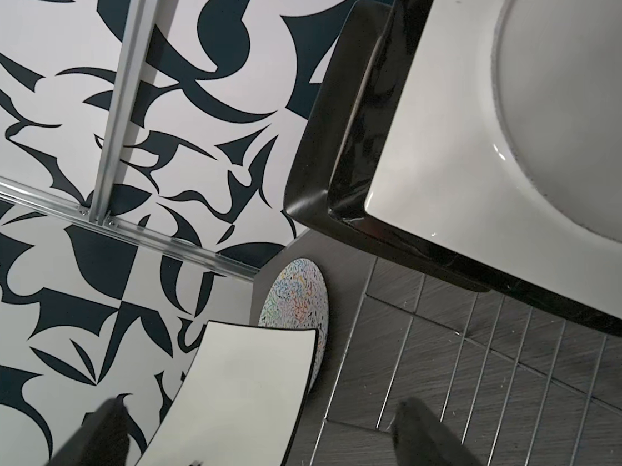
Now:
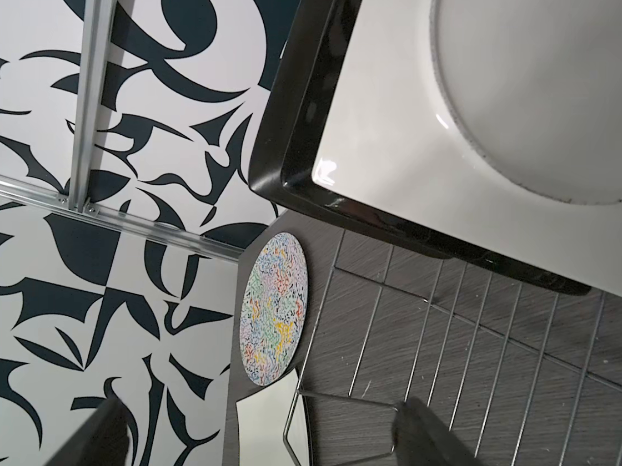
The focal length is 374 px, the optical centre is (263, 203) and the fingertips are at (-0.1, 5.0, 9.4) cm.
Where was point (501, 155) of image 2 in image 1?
[561, 194]
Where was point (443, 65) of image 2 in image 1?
[504, 101]
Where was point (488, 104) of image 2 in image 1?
[547, 142]
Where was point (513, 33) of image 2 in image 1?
[575, 73]
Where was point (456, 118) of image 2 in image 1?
[516, 156]
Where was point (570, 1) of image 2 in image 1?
out of view
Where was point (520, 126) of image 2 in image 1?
[581, 165]
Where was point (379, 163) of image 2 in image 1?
[436, 195]
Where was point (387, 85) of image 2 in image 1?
[445, 119]
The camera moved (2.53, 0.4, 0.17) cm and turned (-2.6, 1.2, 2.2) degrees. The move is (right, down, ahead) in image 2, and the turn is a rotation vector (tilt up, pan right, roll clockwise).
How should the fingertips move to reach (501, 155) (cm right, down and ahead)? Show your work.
In image 1: (561, 194)
Lens distortion: small
Without the rotation = (561, 194) rotated by (2.6, -1.2, -2.2) degrees = (548, 166)
Parallax in x = 548 - 501 = 47 px
Pixels from centre = 548 - 263 = 285 px
Depth = (focal length · move right - pixels from centre · move ahead) / parallax = (374 · 2.53 - 285 · 0.17) / 47 = (946.22 - 48.45) / 47 = 897.77 / 47 = 19.1 cm
Right of the camera ≈ 12.2 cm
Down from the camera ≈ -2.3 cm
Offset = (right, down, depth) - fingertips = (12.2, -2.3, 19.1) - (-0.1, 5.0, 9.4) = (12.3, -7.3, 9.7) cm
Between the fingers? no
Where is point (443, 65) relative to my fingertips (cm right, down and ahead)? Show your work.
In image 1: (504, 101)
Lens distortion: small
Without the rotation = (504, 101) rotated by (2.6, -1.2, -2.2) degrees = (492, 75)
Parallax in x = 492 - 443 = 49 px
Pixels from centre = 492 - 263 = 229 px
Depth = (focal length · move right - pixels from centre · move ahead) / parallax = (374 · 2.53 - 229 · 0.17) / 49 = (946.22 - 38.93) / 49 = 907.29 / 49 = 18.5 cm
Right of the camera ≈ 9.0 cm
Down from the camera ≈ -6.5 cm
Offset = (right, down, depth) - fingertips = (9.0, -6.5, 18.5) - (-0.1, 5.0, 9.4) = (9.1, -11.5, 9.1) cm
Between the fingers? no
